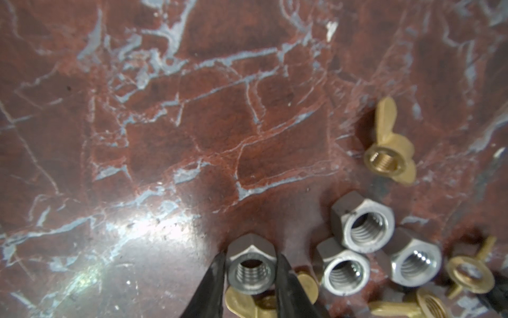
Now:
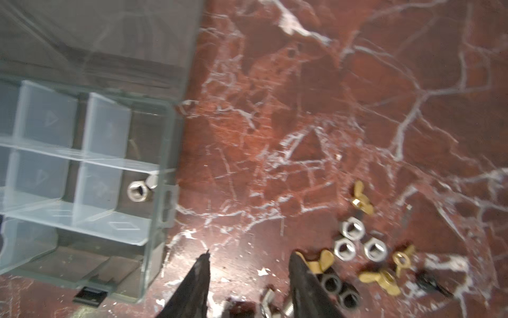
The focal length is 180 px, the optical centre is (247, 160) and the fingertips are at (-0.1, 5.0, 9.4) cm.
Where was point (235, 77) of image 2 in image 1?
out of view
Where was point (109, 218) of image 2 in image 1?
out of view
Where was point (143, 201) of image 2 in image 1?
out of view
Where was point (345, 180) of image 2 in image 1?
[348, 103]
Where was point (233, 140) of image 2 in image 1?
out of view
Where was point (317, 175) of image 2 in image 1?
[268, 95]
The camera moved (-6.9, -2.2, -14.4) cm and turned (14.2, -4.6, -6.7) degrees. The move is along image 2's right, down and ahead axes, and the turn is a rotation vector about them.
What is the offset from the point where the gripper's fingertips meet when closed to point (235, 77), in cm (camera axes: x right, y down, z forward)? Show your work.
Same point in image 1: out of view, so can't triangulate
Depth by eye ≈ 22.6 cm
Right of the camera ≈ -1.5 cm
Down from the camera ≈ -9.7 cm
From the fingertips = (right, down, depth) − fingertips = (-1.5, -9.7, 22.6) − (-0.1, 5.0, 9.4) = (-1.4, -14.7, 13.2) cm
Between the fingers? no
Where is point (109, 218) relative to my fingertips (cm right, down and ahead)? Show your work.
Same point in image 1: out of view, so can't triangulate
Depth by eye ≈ 20.8 cm
Right of the camera ≈ -16.0 cm
Down from the camera ≈ 6.3 cm
From the fingertips = (right, down, depth) − fingertips = (-16.0, 6.3, 20.8) − (-0.1, 5.0, 9.4) = (-15.9, 1.3, 11.4) cm
Between the fingers? no
